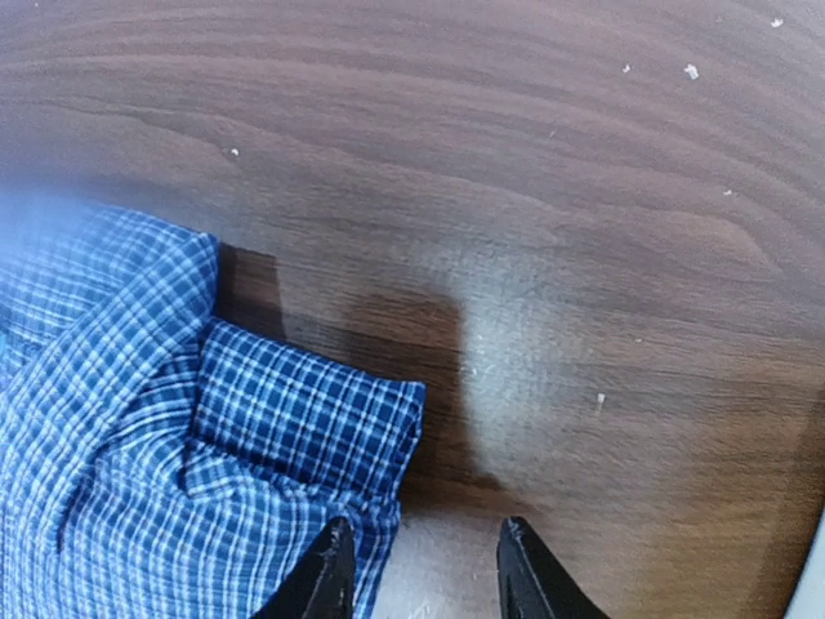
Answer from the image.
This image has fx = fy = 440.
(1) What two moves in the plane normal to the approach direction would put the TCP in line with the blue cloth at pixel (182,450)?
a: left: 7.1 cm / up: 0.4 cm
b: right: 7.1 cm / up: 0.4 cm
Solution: a
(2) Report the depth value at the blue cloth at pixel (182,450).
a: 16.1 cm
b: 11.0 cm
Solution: b
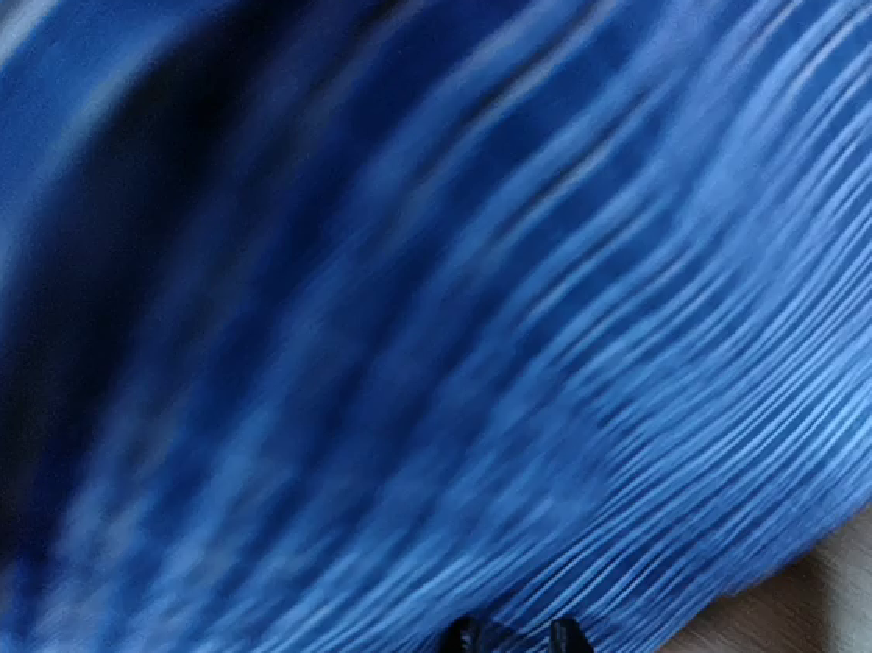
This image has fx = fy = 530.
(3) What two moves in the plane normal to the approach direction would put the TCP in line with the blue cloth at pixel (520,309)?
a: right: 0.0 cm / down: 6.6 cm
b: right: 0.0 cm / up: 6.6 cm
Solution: b
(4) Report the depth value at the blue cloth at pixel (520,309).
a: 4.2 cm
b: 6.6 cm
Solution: b
